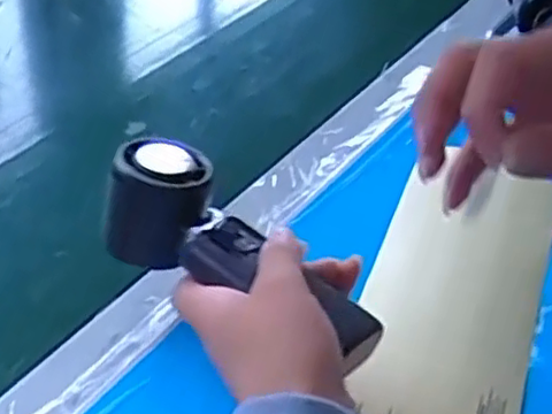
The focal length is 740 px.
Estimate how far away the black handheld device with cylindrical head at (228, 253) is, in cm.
37.9
